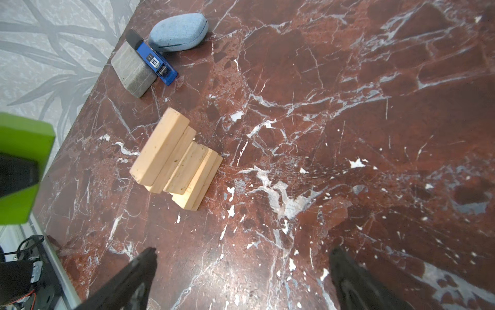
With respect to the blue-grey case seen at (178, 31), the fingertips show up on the right side of the frame.
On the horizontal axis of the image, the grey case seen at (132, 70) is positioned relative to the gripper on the left.
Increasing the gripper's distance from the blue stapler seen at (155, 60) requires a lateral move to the right.
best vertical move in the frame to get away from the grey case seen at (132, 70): down
